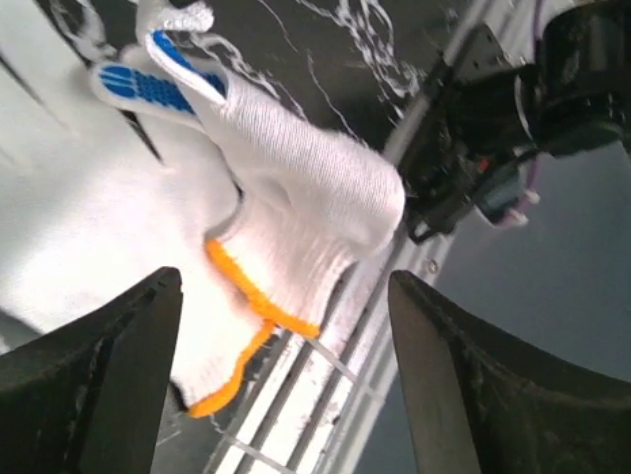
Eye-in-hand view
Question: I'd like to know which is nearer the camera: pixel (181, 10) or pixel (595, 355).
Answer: pixel (181, 10)

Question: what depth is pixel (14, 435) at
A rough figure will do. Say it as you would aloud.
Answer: six centimetres

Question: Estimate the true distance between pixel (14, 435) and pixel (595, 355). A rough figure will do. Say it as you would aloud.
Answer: sixty-two centimetres

